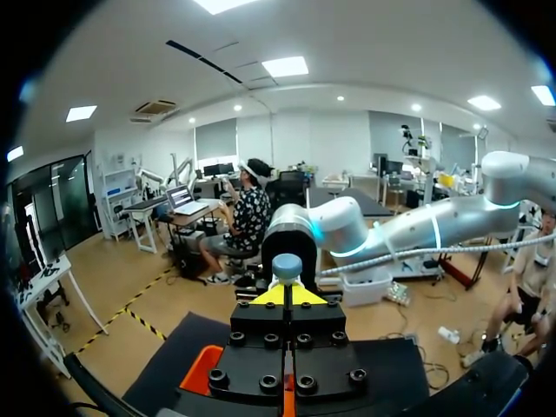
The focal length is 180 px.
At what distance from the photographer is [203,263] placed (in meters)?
2.116

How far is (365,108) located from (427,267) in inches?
157.60

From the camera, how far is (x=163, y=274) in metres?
1.836

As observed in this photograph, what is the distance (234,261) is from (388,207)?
148.05 inches

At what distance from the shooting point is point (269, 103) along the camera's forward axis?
3725 millimetres

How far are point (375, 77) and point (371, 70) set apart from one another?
0.278m

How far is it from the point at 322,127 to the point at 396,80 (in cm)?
248.1

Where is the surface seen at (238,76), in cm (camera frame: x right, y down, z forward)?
(-78.3, -226.8, 226.1)

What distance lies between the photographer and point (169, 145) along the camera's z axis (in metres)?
4.305

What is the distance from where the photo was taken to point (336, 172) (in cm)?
464.8

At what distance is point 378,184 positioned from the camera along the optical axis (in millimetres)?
4311

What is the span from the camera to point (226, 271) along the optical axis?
1987mm

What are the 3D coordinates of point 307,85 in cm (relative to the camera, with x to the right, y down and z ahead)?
(37.5, -236.3, 267.6)

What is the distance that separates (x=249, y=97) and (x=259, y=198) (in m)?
2.863

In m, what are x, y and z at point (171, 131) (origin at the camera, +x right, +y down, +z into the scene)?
(-3.437, -2.555, 4.267)

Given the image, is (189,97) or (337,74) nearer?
(337,74)

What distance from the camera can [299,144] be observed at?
4555 millimetres

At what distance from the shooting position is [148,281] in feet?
5.483

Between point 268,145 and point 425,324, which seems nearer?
point 425,324

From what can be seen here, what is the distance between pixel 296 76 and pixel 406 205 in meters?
4.017

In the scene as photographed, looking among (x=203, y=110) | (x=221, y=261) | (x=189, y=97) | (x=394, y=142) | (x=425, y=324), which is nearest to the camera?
(x=425, y=324)

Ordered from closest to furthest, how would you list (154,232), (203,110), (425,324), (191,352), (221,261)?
(191,352) → (425,324) → (221,261) → (154,232) → (203,110)

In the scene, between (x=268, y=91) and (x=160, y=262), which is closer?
(x=160, y=262)
